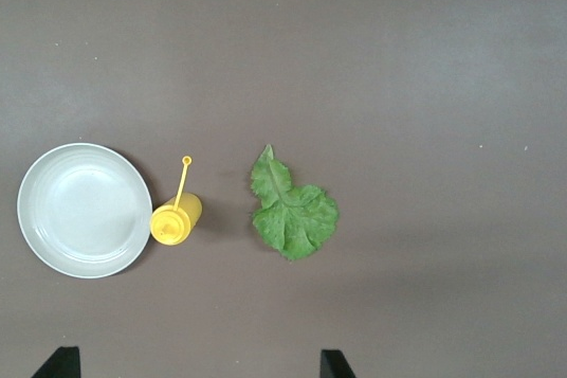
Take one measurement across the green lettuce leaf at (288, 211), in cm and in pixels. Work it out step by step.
True size ≈ 14.1 cm
Edges: (252, 181), (324, 241)
Size in pixels = √((324 - 252)² + (241 - 181)²) = 94 px
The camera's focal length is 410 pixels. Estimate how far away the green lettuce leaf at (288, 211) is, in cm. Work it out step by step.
Depth = focal length · true size / size in pixels = 410 · 14.1 / 94 = 61.5 cm
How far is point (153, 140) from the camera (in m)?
0.598
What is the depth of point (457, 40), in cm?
56.7
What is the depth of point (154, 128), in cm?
59.5
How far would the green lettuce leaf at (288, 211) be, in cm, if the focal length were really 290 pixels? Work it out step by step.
Depth = focal length · true size / size in pixels = 290 · 14.1 / 94 = 43.5 cm
